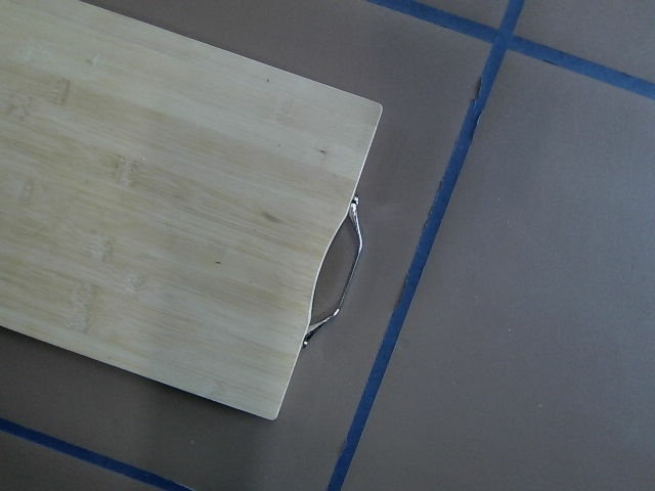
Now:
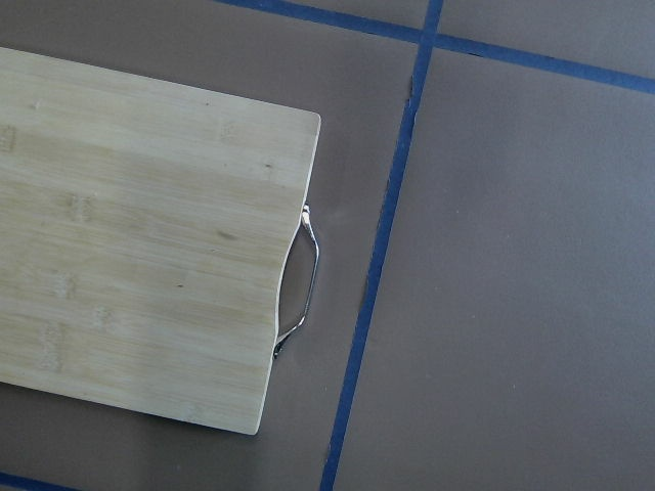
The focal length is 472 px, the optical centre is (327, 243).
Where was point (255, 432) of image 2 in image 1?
[274, 417]
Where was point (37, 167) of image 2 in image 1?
[87, 124]
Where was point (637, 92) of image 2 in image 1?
out of view
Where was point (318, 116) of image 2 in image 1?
[380, 106]
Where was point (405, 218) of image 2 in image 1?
[454, 222]
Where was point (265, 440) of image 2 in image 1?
[282, 426]
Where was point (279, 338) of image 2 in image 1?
[311, 327]
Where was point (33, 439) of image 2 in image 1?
[52, 395]
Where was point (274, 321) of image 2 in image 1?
[308, 310]
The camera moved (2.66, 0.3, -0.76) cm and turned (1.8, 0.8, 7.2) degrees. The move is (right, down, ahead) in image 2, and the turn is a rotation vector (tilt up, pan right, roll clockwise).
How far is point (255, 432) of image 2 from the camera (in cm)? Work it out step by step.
Match in image 1: (274, 417)
Lens distortion: small
Without the rotation = (274, 417) rotated by (-1.8, -0.8, -7.2) degrees = (290, 440)
Disparity in x = 290 - 255 = 35 px
Pixels from centre = 290 - 327 = -37 px
Depth = (focal length · move right - pixels from centre · move ahead) / disparity = (472 · 2.66 - (-37) · (-0.76)) / 35 = (1255.52 - 28.12) / 35 = 1227.4 / 35 = 35.1 cm
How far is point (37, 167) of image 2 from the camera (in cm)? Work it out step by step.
Match in image 1: (87, 124)
Lens distortion: small
Without the rotation = (87, 124) rotated by (-1.8, -0.8, -7.2) degrees = (68, 170)
Disparity in x = 68 - 37 = 31 px
Pixels from centre = 68 - 327 = -259 px
Depth = (focal length · move right - pixels from centre · move ahead) / disparity = (472 · 2.66 - (-259) · (-0.76)) / 31 = (1255.52 - 196.84) / 31 = 1058.68 / 31 = 34.2 cm
